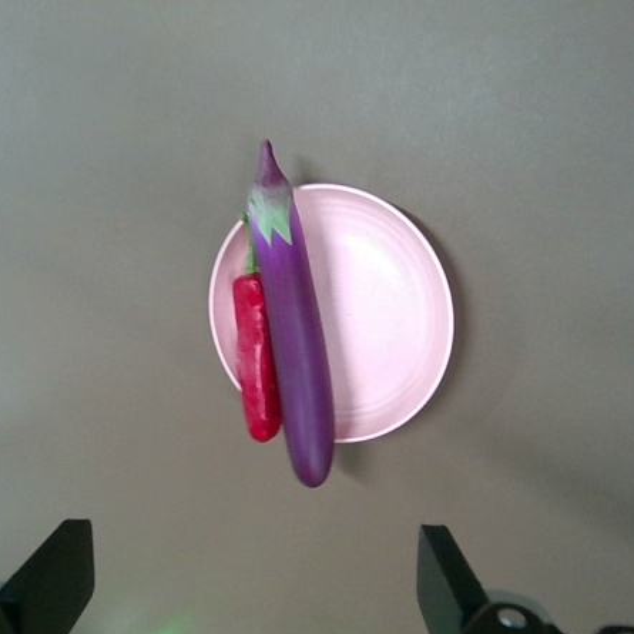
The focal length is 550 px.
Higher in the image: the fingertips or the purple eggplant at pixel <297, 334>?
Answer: the purple eggplant at pixel <297, 334>
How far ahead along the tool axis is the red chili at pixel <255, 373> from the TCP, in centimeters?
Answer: around 27.5 cm
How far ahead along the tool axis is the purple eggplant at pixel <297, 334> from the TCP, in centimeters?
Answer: around 23.5 cm
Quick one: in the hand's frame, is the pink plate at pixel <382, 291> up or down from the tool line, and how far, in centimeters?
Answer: up: 8.2 cm
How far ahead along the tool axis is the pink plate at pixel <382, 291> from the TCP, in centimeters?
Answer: around 25.6 cm
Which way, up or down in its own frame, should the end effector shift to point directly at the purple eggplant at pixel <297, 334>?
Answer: up
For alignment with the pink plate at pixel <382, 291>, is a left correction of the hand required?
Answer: nope
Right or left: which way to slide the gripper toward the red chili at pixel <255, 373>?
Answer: left
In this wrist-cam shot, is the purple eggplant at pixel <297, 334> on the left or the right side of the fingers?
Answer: right
